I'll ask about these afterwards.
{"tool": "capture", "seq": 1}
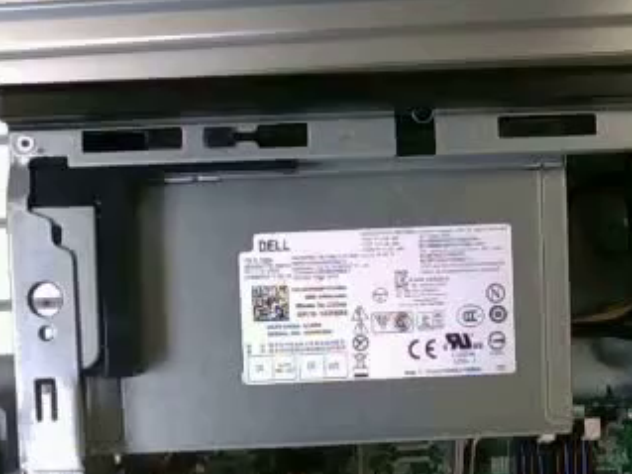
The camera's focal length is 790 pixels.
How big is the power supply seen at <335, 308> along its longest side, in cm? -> about 12.1 cm
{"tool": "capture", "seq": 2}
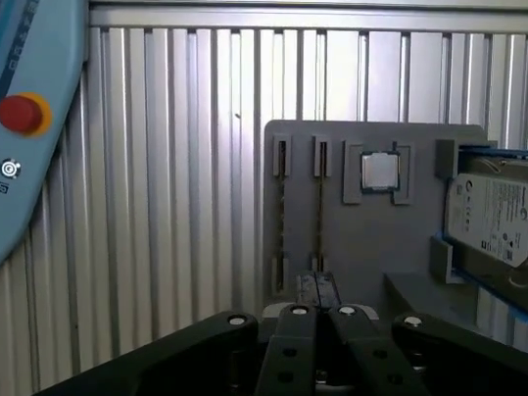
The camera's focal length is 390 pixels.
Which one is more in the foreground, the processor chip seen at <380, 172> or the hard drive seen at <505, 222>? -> the hard drive
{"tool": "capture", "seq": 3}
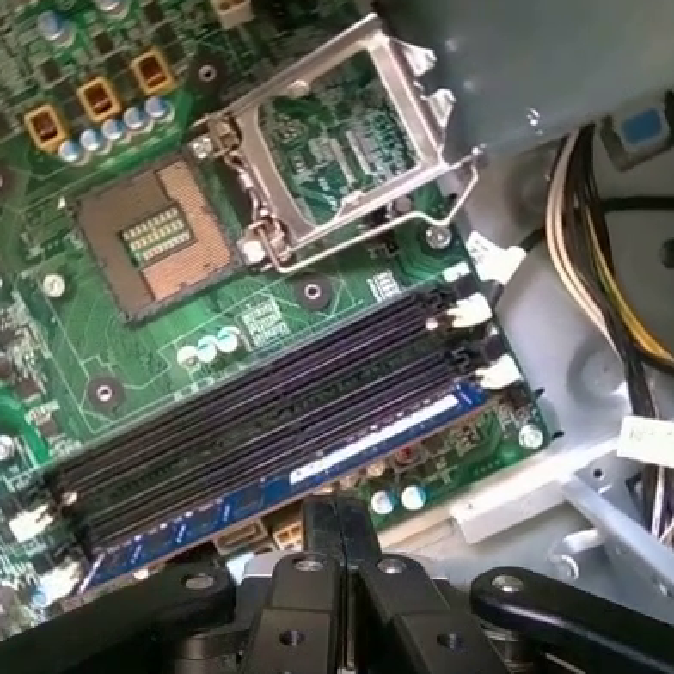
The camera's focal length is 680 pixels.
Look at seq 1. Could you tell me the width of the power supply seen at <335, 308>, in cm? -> about 7.8 cm
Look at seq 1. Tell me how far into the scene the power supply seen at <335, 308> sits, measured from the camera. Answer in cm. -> about 22.2 cm
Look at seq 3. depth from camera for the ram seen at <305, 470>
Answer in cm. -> about 20.3 cm
